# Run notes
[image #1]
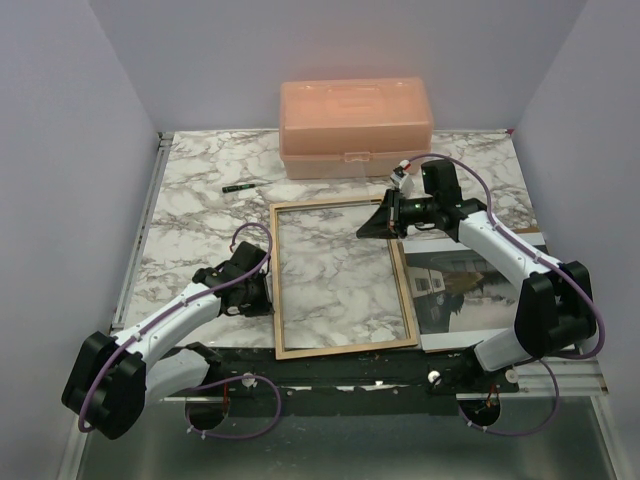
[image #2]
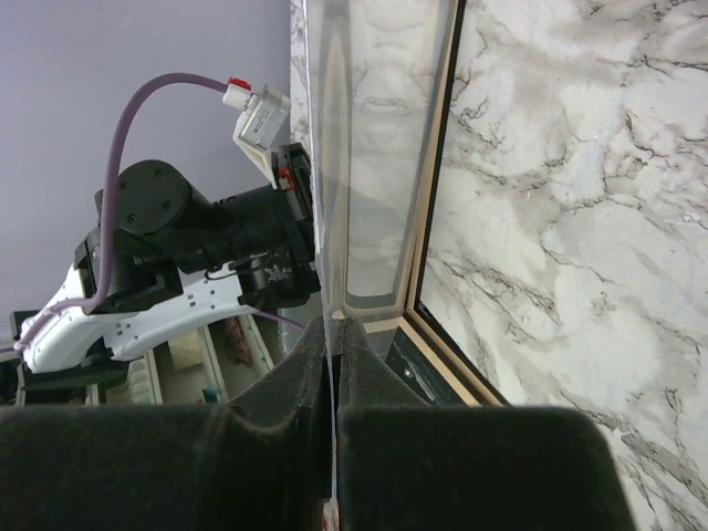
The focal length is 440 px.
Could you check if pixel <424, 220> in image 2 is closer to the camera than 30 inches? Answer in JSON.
{"estimate": true}
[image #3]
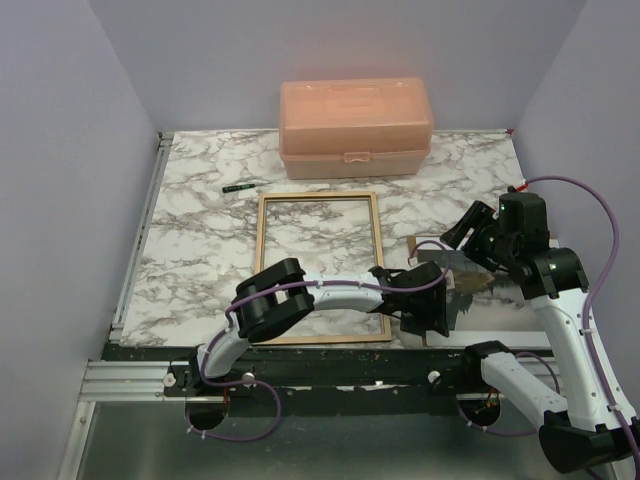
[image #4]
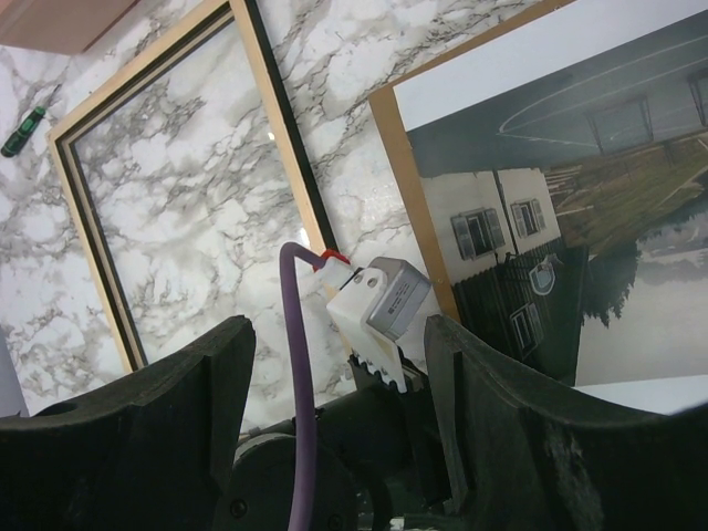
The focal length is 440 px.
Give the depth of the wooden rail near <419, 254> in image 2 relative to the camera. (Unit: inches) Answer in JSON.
{"estimate_in": 17.0}
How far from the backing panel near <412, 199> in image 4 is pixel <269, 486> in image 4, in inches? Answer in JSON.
{"estimate_in": 9.8}
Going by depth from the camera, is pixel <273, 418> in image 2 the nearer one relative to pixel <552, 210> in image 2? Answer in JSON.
{"estimate": true}
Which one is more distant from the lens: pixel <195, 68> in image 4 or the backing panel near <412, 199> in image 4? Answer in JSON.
{"estimate": "pixel <195, 68> in image 4"}
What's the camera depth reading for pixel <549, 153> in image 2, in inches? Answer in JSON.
{"estimate_in": 10.9}
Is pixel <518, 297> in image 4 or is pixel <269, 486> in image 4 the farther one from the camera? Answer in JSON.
{"estimate": "pixel <518, 297> in image 4"}
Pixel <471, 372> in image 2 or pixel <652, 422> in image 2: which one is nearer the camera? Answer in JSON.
{"estimate": "pixel <652, 422> in image 2"}
